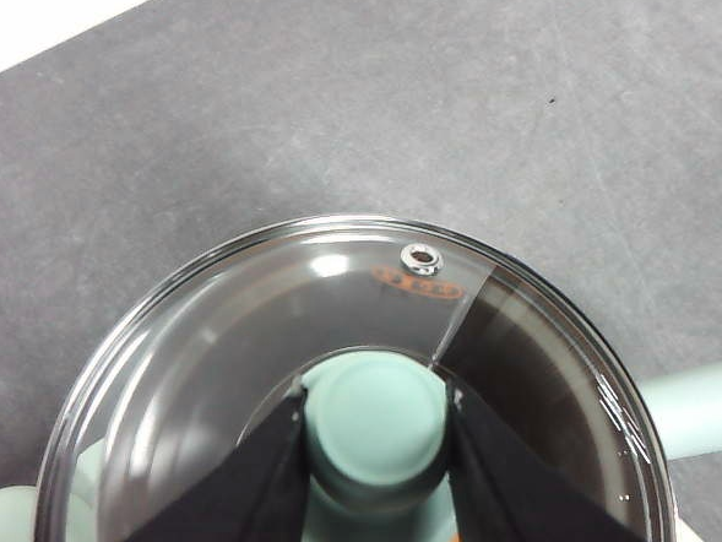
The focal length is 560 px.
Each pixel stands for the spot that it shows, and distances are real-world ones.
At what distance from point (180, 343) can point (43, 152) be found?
0.295m

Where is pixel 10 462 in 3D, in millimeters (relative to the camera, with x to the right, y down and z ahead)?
(-181, 99, 295)

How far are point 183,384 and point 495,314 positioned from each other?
9.3cm

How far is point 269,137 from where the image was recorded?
0.389 metres

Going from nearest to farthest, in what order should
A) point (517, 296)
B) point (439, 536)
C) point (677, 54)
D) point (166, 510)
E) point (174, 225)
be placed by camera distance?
point (166, 510) < point (439, 536) < point (517, 296) < point (174, 225) < point (677, 54)

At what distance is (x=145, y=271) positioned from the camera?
1.128 ft

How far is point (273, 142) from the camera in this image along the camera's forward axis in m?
0.387

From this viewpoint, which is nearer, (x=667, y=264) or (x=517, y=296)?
(x=517, y=296)

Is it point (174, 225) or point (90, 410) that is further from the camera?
point (174, 225)

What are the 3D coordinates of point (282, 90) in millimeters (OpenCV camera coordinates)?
(-57, -132, 408)

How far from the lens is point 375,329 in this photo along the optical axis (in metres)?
0.171

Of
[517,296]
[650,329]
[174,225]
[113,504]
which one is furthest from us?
[174,225]

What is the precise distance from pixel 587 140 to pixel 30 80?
404 mm

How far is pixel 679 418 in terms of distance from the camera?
0.619 feet

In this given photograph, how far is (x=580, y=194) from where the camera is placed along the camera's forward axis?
0.367m

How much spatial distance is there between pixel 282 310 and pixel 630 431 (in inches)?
4.08

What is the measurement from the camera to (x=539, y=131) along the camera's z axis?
1.280 ft

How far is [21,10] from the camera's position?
40.1cm

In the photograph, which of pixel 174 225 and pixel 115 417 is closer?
pixel 115 417

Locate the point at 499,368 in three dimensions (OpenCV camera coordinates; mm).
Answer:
(41, 29, 165)

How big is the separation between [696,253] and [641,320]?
64mm

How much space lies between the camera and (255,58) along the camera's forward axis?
1.386 ft

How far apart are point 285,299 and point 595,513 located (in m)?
0.114
